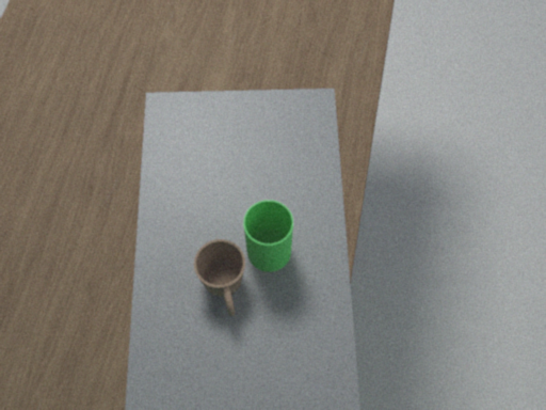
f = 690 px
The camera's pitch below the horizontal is 64°.
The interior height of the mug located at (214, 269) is 5.2 cm.
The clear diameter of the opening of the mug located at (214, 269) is 6.7 cm.
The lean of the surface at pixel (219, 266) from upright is 89°.
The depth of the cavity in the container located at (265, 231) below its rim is 9.5 cm.
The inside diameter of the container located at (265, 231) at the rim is 6.6 cm.
